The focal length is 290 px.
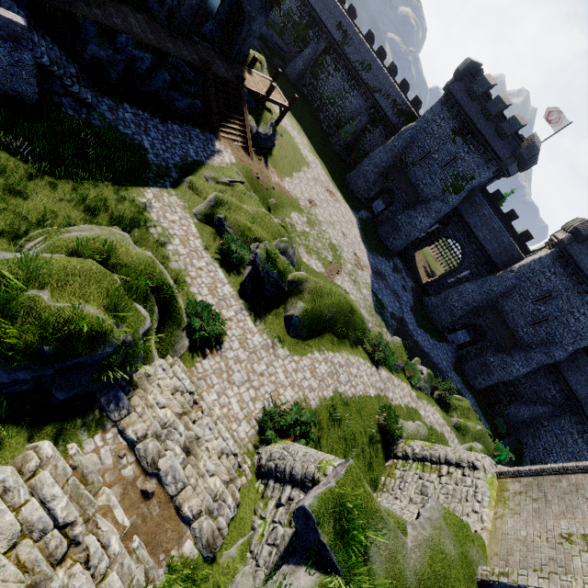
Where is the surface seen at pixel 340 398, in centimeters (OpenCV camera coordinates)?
(232, 521, 1468)

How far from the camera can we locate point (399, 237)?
3719 centimetres

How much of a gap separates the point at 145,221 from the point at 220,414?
29.3 ft

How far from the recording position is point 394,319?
29469 mm

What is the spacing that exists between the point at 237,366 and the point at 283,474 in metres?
4.40

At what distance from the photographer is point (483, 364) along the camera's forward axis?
3434 centimetres

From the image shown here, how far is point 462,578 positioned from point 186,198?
18187mm

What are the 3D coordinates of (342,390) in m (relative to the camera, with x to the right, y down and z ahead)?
(2.46, 4.95, 15.02)

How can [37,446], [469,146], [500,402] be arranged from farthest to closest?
[500,402] → [469,146] → [37,446]

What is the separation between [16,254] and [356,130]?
4288 cm

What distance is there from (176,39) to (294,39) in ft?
112

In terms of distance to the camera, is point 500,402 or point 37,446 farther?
point 500,402

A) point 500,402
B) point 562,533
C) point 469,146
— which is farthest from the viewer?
point 500,402

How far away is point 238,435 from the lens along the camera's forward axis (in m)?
10.4

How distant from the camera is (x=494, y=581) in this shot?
823 cm

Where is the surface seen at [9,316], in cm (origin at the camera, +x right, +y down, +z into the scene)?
(-538, 43, 556)

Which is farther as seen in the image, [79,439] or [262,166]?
[262,166]

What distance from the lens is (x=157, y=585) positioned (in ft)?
19.6

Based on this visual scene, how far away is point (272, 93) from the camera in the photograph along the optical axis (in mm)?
25484

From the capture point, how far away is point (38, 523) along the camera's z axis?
5.00m

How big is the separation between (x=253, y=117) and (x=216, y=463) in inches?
952

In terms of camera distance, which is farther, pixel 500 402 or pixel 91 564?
pixel 500 402

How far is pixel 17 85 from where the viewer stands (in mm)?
11797
